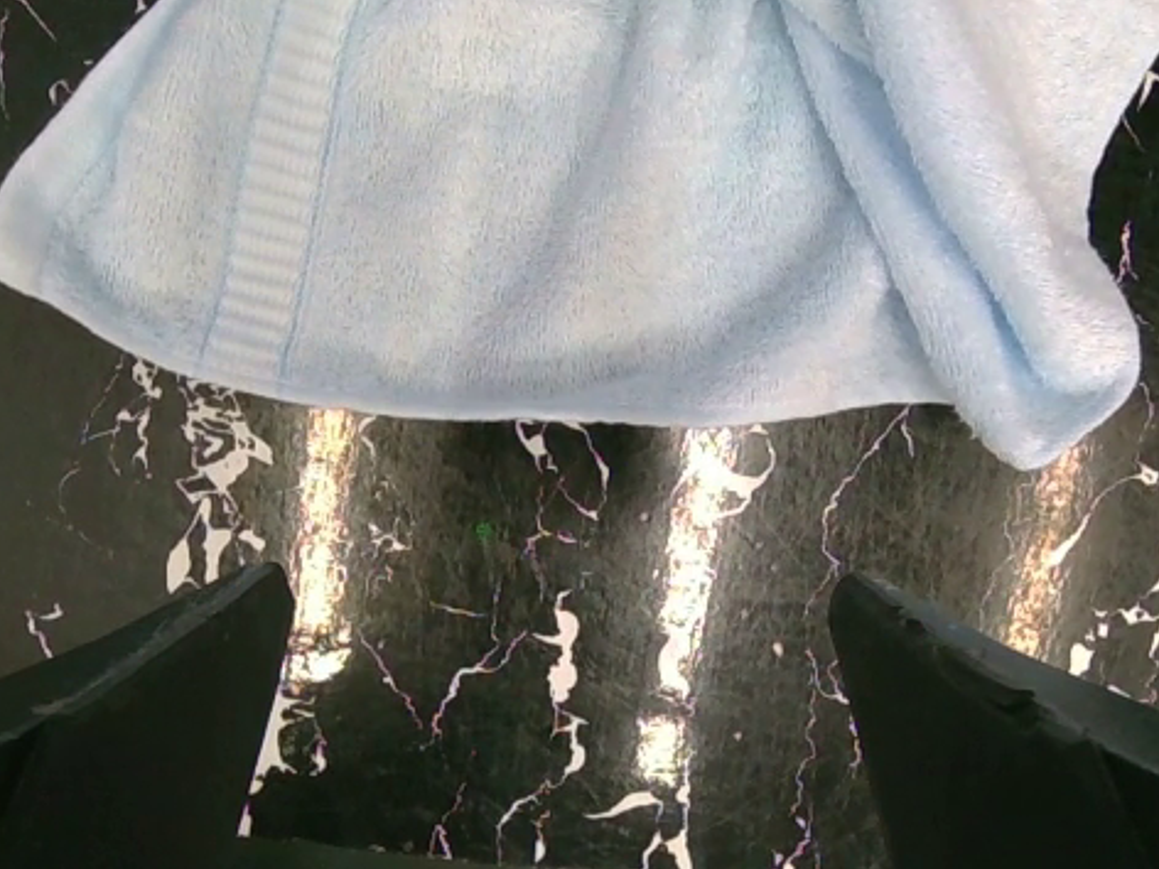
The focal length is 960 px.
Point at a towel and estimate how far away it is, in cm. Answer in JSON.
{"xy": [644, 148], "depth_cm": 24.8}
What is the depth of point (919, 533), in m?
0.281
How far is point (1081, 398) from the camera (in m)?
0.238
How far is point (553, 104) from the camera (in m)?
0.250
